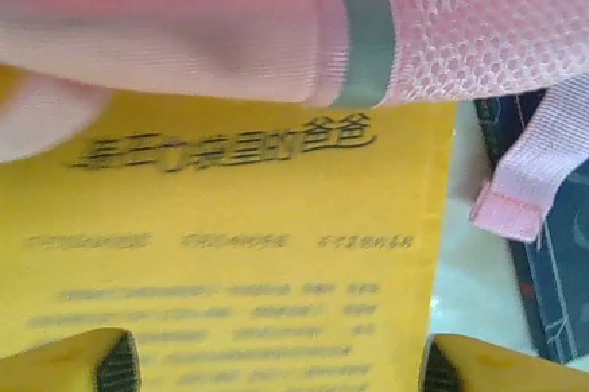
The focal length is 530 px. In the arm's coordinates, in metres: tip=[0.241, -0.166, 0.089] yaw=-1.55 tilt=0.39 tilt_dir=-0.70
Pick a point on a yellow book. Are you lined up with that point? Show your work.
Yellow book: pixel (244, 241)
Going straight down, the gripper lands at: (220, 246)
Offset right in the image ≈ 0.007 m
Offset up in the image ≈ 0.001 m
Image right, in the arm's axes = (cos(yaw), sin(yaw)) = (cos(-1.55), sin(-1.55)) = (0.021, -1.000)
Image up, in the arm's axes = (-sin(yaw), cos(yaw)) = (1.000, 0.021)
Move = offset right × image right + offset up × image up = 0.007 × (0.021, -1.000) + 0.001 × (1.000, 0.021) = (0.001, -0.007) m
Target = tip + move = (0.241, -0.166) + (0.001, -0.007) = (0.242, -0.173) m
Length of the move = √(0.001² + (-0.007)²) = 0.007 m
Lined up (within 0.02 m)? 0.007 < 0.02, so yes
